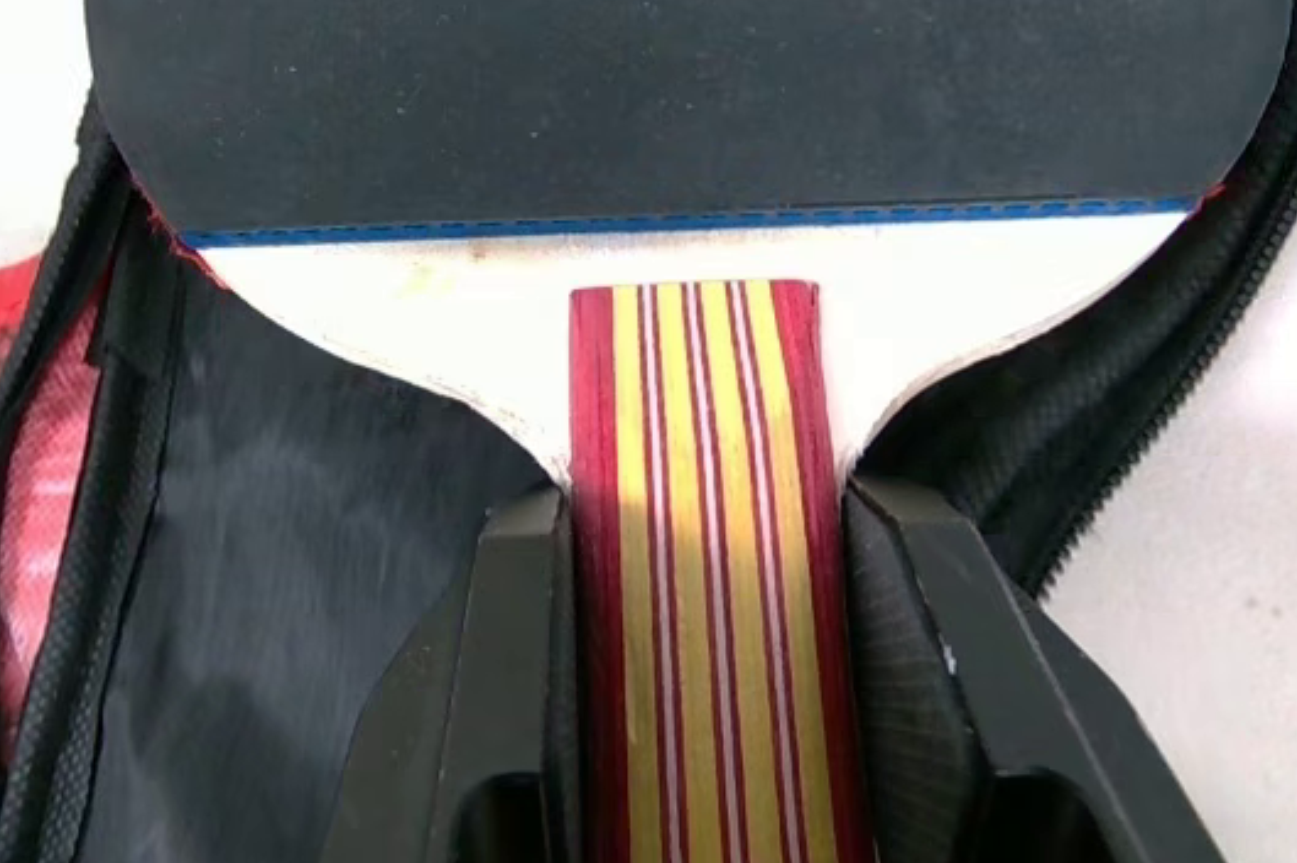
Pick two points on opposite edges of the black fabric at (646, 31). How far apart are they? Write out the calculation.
Physical size ≈ 14.4 cm
Edge pixels: (89, 31), (1285, 31)
Apparent size = 1285 - 89 = 1196 px
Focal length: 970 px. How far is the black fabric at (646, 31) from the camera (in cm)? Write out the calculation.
Depth = focal length * physical size / apparent size = 970 * 14.4 / 1196 = 11.7 cm
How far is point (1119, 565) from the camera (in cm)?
12.1
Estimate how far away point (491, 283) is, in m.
0.106
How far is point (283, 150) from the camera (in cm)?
11.3
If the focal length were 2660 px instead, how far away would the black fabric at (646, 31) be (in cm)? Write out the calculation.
Depth = focal length * physical size / apparent size = 2660 * 14.4 / 1196 = 32.0 cm
